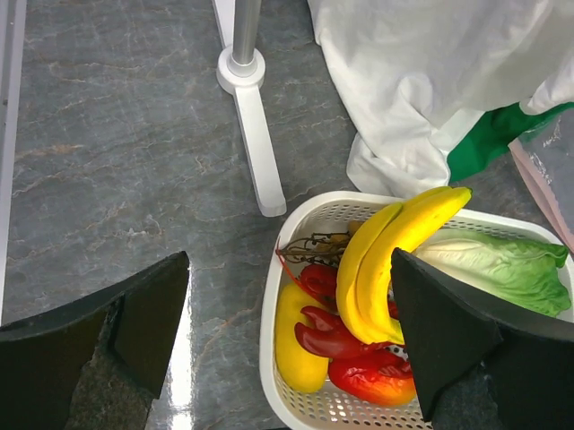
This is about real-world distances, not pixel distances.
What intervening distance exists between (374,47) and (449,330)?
0.399 m

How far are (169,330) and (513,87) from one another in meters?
0.377

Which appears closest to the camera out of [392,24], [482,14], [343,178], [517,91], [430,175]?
[482,14]

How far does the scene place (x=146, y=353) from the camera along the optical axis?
0.353ft

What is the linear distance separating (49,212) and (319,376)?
34.5 cm

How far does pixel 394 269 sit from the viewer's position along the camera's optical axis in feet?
0.473

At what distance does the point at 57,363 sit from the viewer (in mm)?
68

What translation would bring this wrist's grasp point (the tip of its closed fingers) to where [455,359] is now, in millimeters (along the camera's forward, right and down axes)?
(-59, 44, 19)

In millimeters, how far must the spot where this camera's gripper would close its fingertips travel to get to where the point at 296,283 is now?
214

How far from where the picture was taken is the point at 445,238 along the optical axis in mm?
385

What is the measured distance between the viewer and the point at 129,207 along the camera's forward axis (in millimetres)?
401

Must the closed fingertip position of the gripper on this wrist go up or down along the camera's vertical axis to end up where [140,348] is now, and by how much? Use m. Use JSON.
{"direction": "down", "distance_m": 0.020}

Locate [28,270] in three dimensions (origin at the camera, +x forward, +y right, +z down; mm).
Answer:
(373, -284, 59)

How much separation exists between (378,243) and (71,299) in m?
0.330

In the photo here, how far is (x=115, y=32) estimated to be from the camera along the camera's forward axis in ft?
1.391

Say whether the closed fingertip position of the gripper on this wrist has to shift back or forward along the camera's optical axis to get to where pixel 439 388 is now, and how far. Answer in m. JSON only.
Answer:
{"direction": "back", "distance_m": 0.048}

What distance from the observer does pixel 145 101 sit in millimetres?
420

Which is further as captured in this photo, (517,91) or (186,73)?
(186,73)

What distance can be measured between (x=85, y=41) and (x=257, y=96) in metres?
0.216

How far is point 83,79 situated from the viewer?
0.410 meters

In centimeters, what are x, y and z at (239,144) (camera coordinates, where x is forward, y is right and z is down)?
(43.4, -6.6, -8.9)

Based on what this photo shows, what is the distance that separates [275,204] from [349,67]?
210mm

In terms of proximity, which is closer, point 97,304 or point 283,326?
point 97,304

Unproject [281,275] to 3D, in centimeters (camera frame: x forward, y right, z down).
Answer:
(33.7, -1.0, 5.6)

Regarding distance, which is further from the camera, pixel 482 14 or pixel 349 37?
pixel 349 37

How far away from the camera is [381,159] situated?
0.430 meters

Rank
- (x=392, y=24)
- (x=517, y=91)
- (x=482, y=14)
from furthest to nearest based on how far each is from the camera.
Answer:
(x=392, y=24) → (x=517, y=91) → (x=482, y=14)
